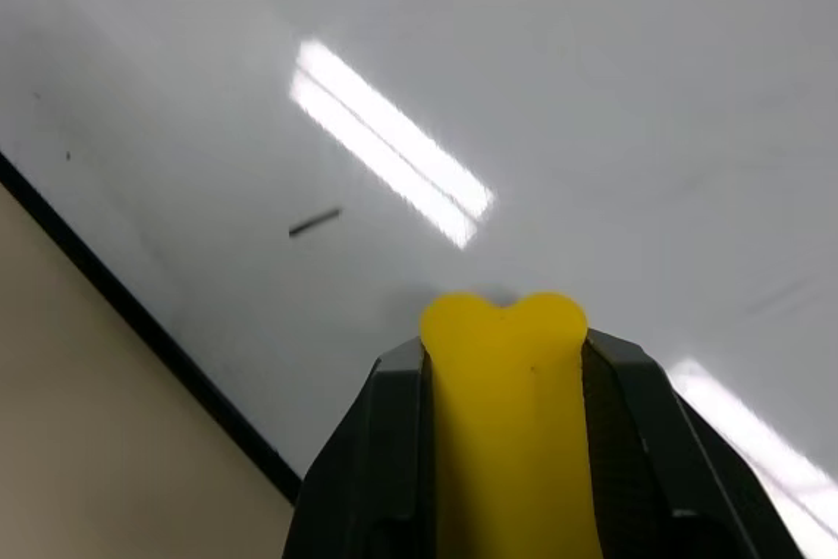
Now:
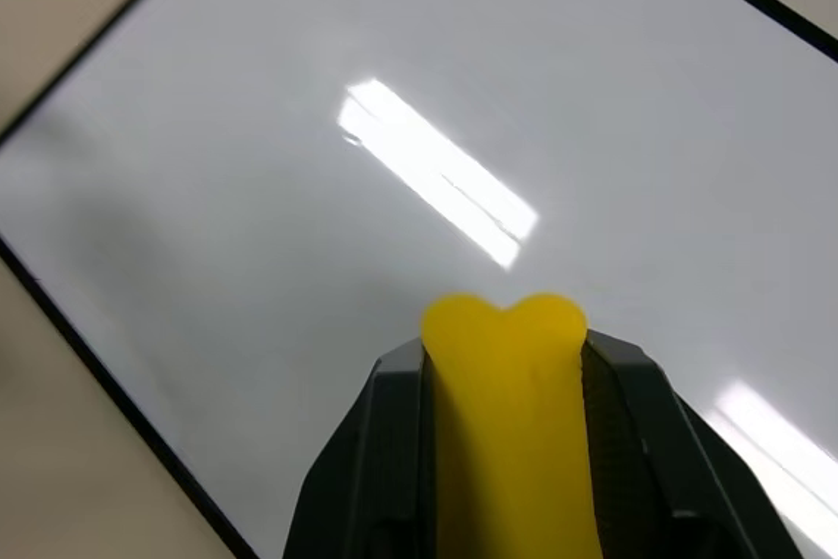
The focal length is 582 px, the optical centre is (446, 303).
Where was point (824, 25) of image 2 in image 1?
out of view
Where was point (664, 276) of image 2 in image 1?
[779, 107]
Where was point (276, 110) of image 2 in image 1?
out of view
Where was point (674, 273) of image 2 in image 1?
[791, 104]
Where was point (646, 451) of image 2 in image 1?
on the gripper
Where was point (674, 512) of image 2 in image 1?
on the gripper
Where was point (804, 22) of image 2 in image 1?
out of view
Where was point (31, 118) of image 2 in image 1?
out of view
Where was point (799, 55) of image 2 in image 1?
out of view
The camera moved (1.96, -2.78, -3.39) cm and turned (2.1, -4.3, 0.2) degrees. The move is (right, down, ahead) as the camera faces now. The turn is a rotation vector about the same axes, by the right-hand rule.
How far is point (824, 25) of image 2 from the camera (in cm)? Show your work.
In image 1: out of view, so can't triangulate
Depth by eye ≈ 14.9 cm
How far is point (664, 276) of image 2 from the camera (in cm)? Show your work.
In image 1: (779, 107)
Lens distortion: small
Corrected for the turn = (779, 107) rotated by (-2.1, 4.3, -0.2) degrees = (835, 121)
Disparity in x = 835 - 664 = 171 px
Pixels from centre = 835 - 446 = 389 px
Depth = (focal length · move right - pixels from centre · move ahead) / disparity = (582 · 1.96 - 389 · (-3.39)) / 171 = (1140.72 - (-1318.71)) / 171 = 2459.43 / 171 = 14.4 cm
